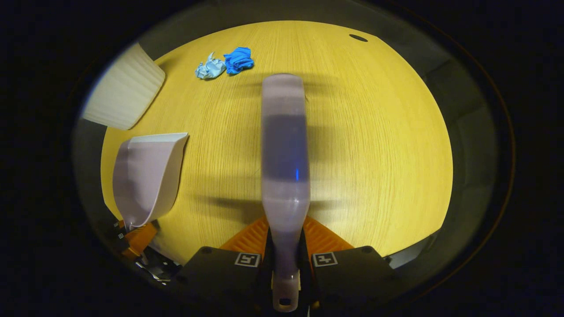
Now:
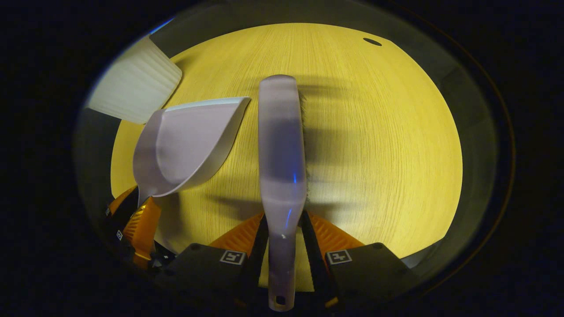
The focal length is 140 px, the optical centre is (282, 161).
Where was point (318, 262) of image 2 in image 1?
on the gripper
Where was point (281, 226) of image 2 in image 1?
moved
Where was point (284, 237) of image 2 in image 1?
moved
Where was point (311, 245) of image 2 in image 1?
on the gripper
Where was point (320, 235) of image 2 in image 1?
on the gripper
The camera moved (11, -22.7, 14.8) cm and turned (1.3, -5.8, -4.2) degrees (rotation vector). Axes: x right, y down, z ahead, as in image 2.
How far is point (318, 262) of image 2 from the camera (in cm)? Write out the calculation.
Match in image 1: it moves with the camera, so can't triangulate
Estimated depth ≈ 6.1 cm
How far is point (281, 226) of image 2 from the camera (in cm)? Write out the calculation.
Match in image 1: it moved, so can't triangulate
Estimated depth ≈ 10.3 cm
